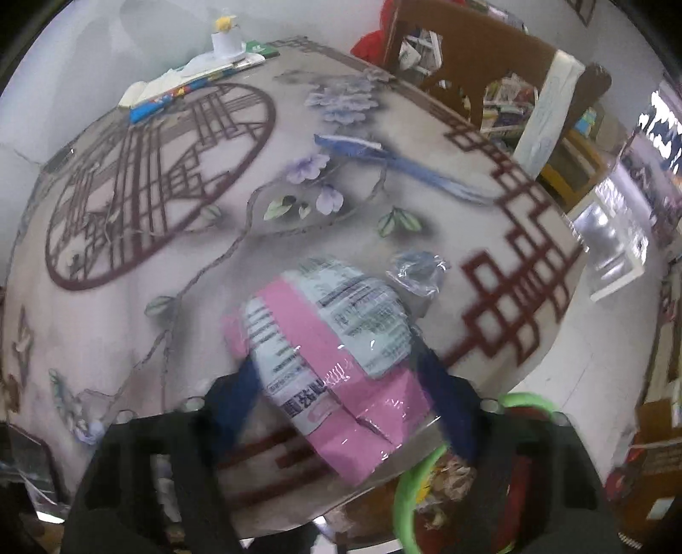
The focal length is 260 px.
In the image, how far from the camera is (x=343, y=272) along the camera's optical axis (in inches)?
4.99

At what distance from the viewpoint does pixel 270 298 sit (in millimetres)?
120

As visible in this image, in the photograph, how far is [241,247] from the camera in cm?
20.2

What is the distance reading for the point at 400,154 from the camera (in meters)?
0.258

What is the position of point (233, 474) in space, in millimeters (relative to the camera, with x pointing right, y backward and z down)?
(-73, -134, 126)

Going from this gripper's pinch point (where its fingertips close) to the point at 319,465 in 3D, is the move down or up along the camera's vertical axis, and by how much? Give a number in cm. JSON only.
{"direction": "down", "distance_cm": 7.9}

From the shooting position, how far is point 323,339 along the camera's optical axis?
10.9 cm

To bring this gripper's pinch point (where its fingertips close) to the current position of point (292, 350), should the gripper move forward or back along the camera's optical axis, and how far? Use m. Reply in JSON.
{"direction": "back", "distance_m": 0.022}

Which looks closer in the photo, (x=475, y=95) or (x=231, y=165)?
(x=231, y=165)

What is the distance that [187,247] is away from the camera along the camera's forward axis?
0.660 feet

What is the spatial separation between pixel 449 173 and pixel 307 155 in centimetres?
15.5

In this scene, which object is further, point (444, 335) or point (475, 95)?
point (475, 95)

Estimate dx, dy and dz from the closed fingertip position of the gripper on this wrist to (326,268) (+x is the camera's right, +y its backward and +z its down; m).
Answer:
(-0.008, 0.000, -0.046)

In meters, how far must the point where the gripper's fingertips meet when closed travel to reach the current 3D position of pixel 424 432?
0.087

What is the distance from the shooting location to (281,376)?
4.11 inches

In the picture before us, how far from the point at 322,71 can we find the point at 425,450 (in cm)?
56.2

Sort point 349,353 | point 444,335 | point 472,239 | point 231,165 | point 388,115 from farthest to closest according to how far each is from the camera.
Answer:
point 388,115, point 231,165, point 472,239, point 444,335, point 349,353

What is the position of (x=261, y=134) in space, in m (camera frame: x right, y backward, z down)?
(-0.095, -0.267, -0.184)

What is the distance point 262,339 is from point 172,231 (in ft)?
0.578

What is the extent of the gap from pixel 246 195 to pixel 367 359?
0.193m

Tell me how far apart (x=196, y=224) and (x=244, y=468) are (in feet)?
0.677

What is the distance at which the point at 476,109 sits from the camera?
1.043 feet

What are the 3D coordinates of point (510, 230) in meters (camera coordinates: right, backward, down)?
(0.173, -0.224, -0.058)

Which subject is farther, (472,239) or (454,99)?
(454,99)

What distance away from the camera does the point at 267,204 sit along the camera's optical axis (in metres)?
0.221

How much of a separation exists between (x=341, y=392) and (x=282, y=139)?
0.274m

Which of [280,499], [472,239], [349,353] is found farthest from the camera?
[472,239]
